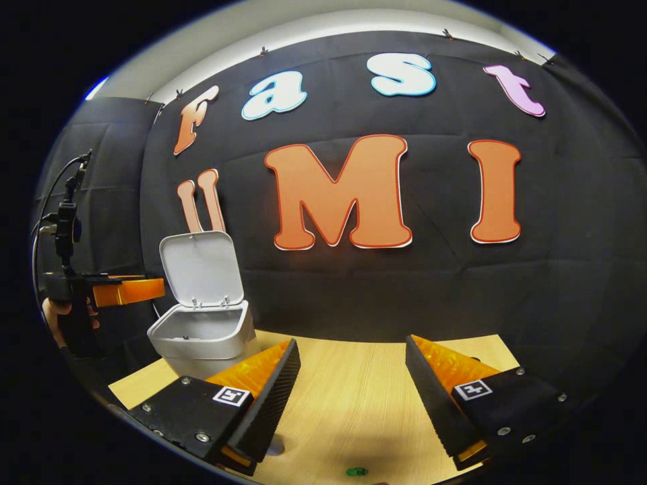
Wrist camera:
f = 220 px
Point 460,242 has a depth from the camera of 0.459 m.
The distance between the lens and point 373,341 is 0.609 m.
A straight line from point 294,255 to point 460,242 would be 0.440 m long.
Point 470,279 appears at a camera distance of 0.471 m.
